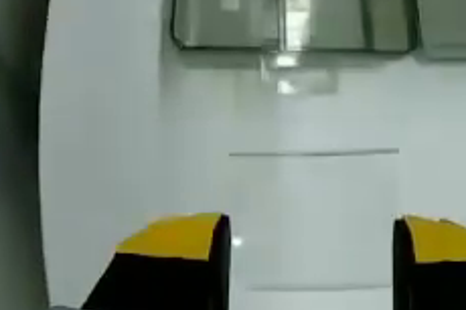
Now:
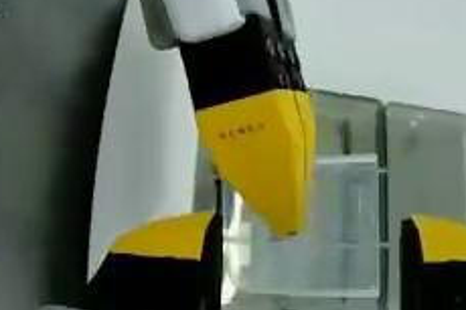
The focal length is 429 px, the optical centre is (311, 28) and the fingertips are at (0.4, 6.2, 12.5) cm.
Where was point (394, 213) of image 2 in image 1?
out of view
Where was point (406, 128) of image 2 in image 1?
out of view
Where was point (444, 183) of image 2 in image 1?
out of view
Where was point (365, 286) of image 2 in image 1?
[389, 21]
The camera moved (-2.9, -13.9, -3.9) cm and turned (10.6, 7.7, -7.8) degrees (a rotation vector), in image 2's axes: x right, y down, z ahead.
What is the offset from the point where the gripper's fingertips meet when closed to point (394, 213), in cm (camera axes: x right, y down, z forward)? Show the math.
In image 1: out of view, so can't triangulate
Estimated depth ~ 29.6 cm
Right of the camera ~ 6.2 cm
Down from the camera ~ 13.9 cm
From the fingertips = (right, down, depth) - fingertips = (6.2, 13.9, 29.6) - (0.4, 6.2, 12.5) = (5.8, 7.7, 17.1) cm
Between the fingers? no
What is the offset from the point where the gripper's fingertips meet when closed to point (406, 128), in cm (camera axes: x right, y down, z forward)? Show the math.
In image 1: out of view, so can't triangulate
Estimated depth ~ 32.9 cm
Right of the camera ~ 7.5 cm
Down from the camera ~ 8.0 cm
From the fingertips = (right, down, depth) - fingertips = (7.5, 8.0, 32.9) - (0.4, 6.2, 12.5) = (7.1, 1.8, 20.4) cm
Between the fingers? no
